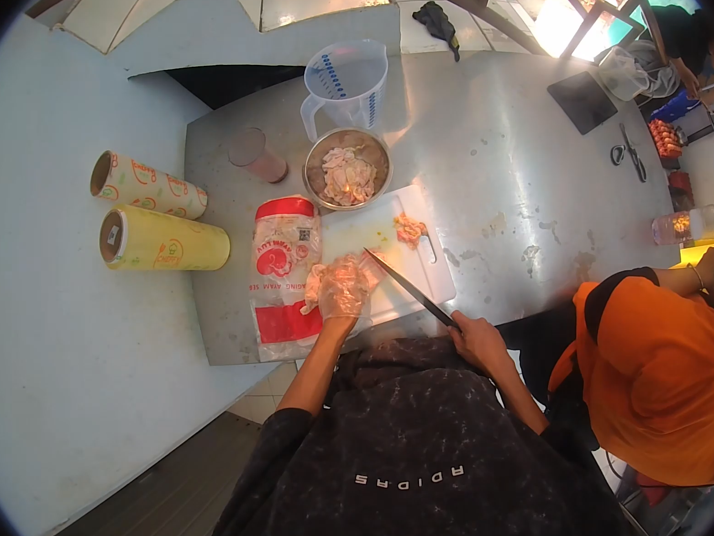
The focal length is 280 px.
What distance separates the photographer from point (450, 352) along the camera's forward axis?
446 mm

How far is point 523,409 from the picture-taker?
0.338 metres

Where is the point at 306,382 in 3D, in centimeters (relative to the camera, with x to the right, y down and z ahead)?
(-7.7, 17.3, 39.7)

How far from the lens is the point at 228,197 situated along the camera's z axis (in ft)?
2.050

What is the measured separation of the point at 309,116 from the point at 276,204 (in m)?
0.204

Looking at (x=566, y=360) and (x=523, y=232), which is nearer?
(x=566, y=360)

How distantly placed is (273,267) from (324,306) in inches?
5.45

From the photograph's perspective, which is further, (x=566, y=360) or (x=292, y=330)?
(x=292, y=330)

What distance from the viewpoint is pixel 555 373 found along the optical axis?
0.417m

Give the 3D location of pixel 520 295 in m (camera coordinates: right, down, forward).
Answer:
(0.354, 0.058, 0.531)

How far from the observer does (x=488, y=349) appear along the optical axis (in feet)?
1.321

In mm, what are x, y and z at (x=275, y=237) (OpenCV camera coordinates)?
(-167, -63, 554)

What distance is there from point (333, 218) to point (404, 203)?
0.492ft

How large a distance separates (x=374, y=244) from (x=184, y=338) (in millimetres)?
508

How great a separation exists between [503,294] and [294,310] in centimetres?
44.4

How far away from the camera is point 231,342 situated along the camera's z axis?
0.620m

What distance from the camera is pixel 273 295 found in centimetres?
53.7

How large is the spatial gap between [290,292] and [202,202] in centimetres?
34.4

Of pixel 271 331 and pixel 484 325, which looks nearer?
pixel 484 325

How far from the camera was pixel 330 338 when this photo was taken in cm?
44.2

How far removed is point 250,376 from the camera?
85.6 centimetres
